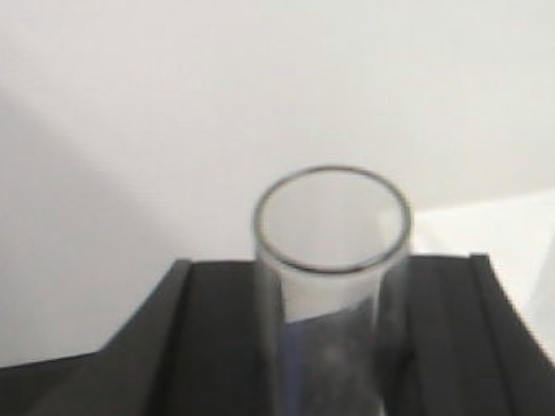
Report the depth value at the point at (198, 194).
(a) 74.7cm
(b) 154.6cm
(a) 74.7cm
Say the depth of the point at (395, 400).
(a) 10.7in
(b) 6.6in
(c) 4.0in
(c) 4.0in
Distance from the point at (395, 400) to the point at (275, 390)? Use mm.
14mm.
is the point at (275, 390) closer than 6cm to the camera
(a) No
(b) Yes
(a) No
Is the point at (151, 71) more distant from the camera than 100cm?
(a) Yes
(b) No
(b) No
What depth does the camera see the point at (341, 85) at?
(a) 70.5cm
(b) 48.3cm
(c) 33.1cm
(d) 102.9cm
(a) 70.5cm
